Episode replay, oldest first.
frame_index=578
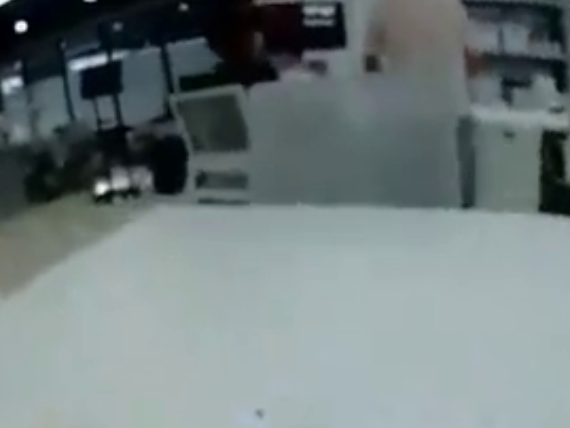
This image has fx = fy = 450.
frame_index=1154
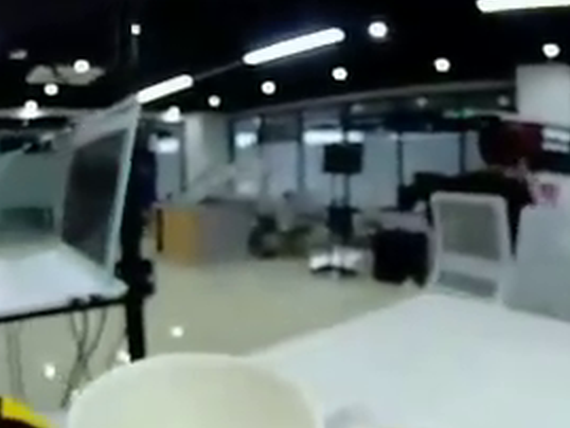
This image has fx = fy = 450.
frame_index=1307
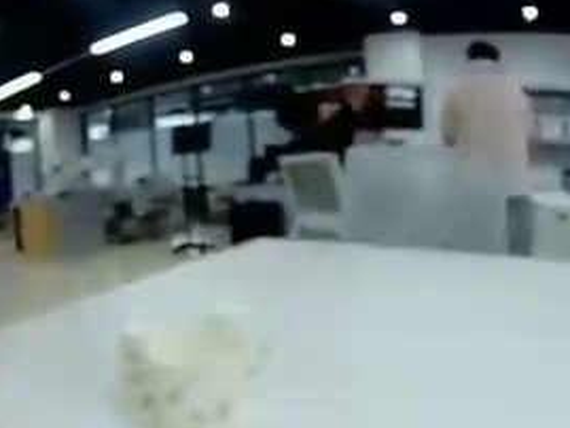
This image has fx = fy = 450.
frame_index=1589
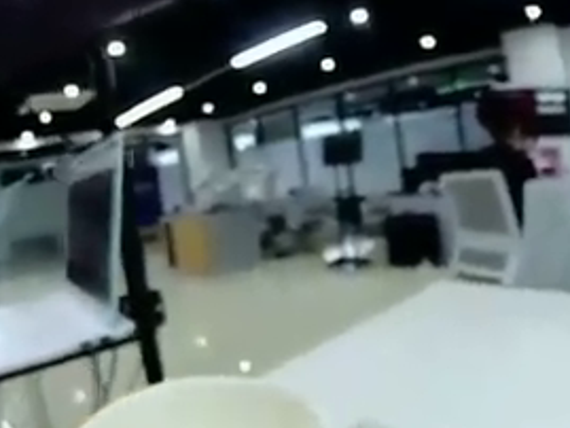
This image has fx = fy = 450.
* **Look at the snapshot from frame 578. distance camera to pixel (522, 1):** 388.3 centimetres
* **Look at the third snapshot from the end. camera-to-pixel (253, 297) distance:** 396.3 centimetres
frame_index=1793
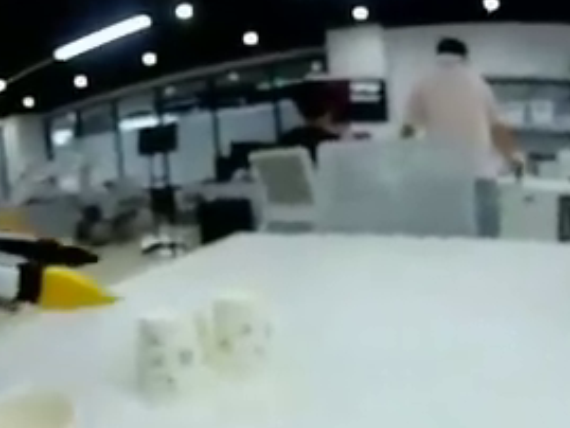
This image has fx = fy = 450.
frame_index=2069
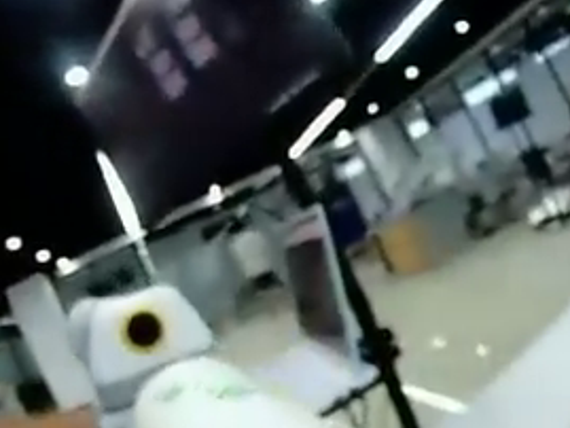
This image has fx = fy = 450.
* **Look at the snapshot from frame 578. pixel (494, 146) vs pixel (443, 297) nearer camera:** pixel (443, 297)
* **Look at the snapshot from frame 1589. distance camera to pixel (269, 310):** 378.4 centimetres
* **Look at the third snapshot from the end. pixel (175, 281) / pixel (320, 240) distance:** 193.2 centimetres
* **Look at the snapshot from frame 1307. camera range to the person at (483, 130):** 214.6 centimetres
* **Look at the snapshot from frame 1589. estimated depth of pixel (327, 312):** 356.1 centimetres
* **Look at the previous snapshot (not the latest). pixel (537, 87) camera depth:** 435.5 centimetres
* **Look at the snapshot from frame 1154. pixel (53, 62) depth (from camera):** 484.6 centimetres
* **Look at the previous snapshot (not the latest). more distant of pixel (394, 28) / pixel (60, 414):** pixel (394, 28)
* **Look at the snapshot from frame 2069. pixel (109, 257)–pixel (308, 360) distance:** 532.7 centimetres
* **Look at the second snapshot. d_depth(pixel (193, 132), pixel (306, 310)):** 200.4 centimetres
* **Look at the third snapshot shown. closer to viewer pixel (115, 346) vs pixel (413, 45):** pixel (115, 346)
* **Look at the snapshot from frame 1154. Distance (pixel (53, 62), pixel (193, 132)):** 201.8 centimetres
